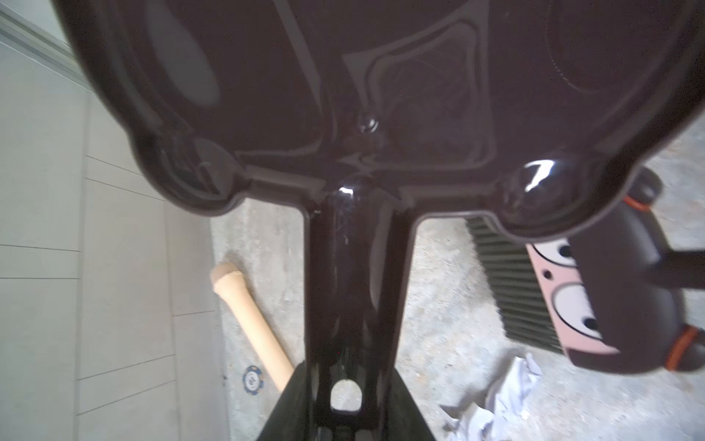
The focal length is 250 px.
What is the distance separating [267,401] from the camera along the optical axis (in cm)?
38.4

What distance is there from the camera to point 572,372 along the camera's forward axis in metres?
0.261

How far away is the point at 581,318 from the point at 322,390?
0.741 ft

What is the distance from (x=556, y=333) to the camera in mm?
209

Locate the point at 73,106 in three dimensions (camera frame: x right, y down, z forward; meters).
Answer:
(-0.436, -0.198, 0.401)

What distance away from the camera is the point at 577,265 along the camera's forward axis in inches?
7.16

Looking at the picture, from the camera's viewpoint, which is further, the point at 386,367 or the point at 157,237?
the point at 157,237

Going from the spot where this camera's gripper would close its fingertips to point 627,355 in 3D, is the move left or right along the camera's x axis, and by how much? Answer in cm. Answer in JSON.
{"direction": "right", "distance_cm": 20.5}

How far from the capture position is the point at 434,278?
0.324m

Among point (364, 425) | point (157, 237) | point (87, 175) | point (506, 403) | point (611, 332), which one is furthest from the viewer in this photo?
point (157, 237)

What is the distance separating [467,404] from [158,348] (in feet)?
1.509

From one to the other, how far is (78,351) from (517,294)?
0.533 m

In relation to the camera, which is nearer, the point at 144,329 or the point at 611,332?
the point at 611,332

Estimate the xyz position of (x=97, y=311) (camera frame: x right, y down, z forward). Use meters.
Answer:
(-0.344, 0.099, 0.345)

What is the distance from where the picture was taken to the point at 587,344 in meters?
0.189

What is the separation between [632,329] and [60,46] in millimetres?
775

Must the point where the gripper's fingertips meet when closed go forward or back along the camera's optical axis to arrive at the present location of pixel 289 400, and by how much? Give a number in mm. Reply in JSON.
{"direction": "back", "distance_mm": 33}

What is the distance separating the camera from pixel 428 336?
0.316 metres

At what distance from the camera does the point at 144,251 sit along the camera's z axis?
1.396ft

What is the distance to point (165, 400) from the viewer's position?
38.4cm

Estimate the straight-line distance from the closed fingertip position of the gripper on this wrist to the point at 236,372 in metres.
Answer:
0.399

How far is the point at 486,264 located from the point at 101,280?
0.533 meters

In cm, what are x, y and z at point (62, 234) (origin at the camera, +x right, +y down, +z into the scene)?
(-38.5, -0.2, 33.9)

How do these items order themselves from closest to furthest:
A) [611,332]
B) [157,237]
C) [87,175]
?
[611,332] → [87,175] → [157,237]

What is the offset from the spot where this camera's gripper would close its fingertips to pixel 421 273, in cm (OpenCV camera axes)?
(10.9, -0.2, 23.7)

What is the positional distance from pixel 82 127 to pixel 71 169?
0.261ft
